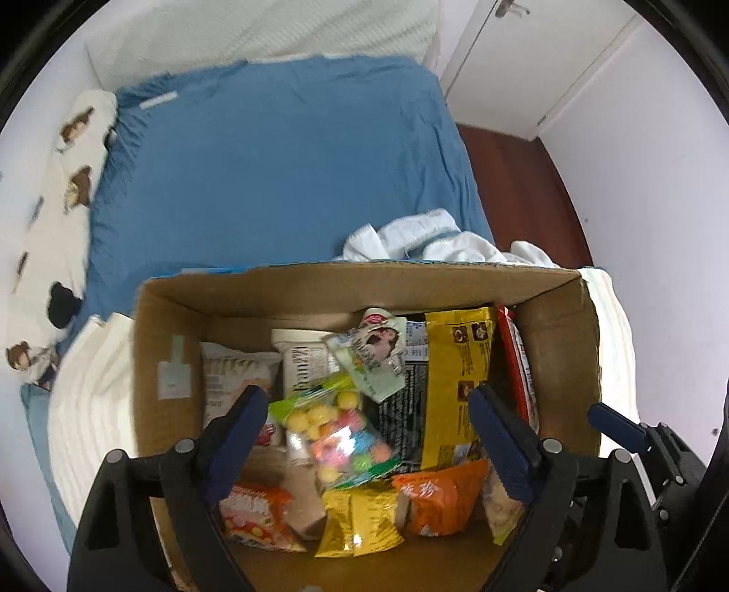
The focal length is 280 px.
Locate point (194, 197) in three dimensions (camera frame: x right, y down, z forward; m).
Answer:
(-0.475, -0.305, 0.618)

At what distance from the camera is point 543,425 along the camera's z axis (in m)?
0.210

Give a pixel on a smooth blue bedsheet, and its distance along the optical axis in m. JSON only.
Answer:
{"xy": [283, 168], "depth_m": 0.663}

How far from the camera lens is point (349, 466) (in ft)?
0.588

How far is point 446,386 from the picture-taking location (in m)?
0.212

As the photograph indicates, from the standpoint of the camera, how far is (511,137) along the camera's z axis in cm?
135.2

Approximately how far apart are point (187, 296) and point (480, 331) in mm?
232

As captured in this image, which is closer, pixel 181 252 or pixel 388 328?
pixel 388 328

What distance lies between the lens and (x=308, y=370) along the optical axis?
8.10 inches

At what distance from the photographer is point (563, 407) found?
7.43 inches

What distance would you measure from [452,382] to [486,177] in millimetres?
1369

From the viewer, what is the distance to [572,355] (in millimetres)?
183

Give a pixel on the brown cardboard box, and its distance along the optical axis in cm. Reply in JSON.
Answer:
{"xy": [169, 346], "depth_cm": 17.2}

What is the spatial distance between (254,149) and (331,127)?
0.773 feet

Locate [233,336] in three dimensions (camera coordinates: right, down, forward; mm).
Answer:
(-123, 25, 234)

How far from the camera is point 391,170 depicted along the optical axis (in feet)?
2.163

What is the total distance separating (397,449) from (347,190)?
603 mm

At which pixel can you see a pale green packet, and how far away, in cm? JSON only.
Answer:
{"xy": [374, 359], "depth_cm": 19.4}

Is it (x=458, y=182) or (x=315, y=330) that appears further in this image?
(x=458, y=182)
